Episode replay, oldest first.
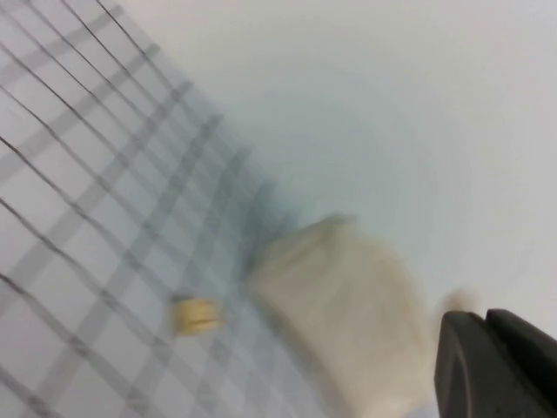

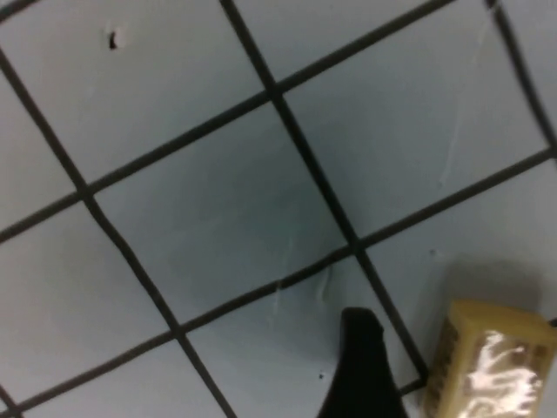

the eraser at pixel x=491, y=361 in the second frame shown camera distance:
4.9 inches
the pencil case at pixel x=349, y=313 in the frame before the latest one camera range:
18.0 inches
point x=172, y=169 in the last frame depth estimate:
5.3 inches
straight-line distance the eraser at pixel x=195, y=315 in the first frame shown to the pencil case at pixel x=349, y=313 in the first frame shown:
6.1 inches
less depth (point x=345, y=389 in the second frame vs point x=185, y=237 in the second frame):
point x=345, y=389 in the second frame
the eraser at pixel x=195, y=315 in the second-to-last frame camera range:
14.1 inches
